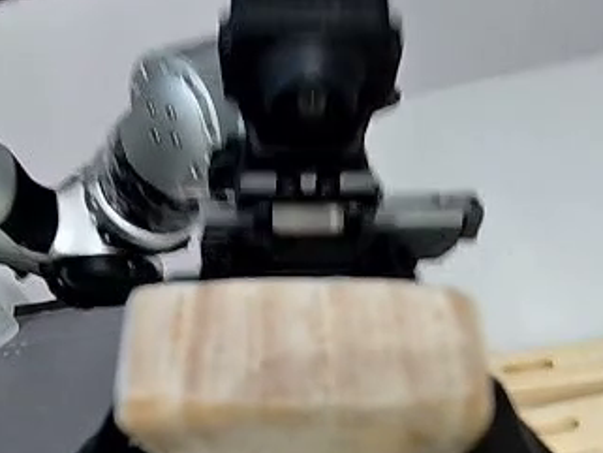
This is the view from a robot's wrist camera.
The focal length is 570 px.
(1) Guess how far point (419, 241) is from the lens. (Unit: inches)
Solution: 6.8in
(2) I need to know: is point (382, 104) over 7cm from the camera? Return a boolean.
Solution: True
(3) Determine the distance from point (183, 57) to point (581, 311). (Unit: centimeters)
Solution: 29.7cm
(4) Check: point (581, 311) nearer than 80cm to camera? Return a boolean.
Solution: True
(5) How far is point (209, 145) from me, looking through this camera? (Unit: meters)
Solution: 0.274m
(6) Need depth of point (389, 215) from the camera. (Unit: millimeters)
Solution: 170mm
